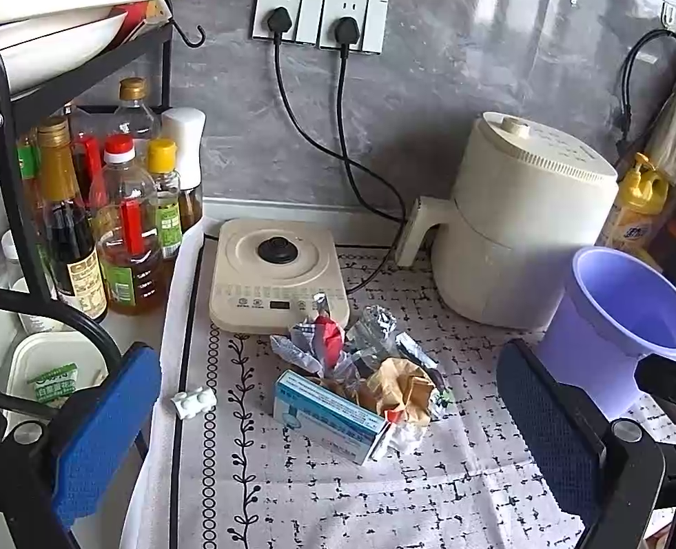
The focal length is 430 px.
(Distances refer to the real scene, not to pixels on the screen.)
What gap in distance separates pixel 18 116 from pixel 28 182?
26.5 centimetres

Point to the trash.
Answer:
(362,378)

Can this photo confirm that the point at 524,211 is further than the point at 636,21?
No

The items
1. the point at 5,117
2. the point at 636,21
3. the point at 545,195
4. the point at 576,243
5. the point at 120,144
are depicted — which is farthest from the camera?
the point at 636,21

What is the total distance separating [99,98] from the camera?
49.2cm

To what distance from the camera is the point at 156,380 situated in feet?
0.358

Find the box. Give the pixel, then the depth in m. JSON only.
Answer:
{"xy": [327, 416], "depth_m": 0.369}

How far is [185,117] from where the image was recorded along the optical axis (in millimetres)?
483

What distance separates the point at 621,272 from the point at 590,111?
0.333m

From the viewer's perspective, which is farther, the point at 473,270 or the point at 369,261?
the point at 369,261

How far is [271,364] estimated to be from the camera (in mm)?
475

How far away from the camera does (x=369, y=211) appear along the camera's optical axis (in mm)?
685

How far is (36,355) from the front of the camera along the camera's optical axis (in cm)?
38.1

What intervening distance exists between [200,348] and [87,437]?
1.366 feet

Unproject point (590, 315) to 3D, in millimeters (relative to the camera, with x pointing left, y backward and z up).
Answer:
(-257, -379, -49)

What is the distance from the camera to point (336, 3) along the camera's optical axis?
47.1 cm

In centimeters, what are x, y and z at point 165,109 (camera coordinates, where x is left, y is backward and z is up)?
(23.5, -50.9, 21.8)

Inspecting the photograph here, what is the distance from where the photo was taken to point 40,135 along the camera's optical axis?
31.1 centimetres

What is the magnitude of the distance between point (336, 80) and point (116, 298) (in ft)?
1.353
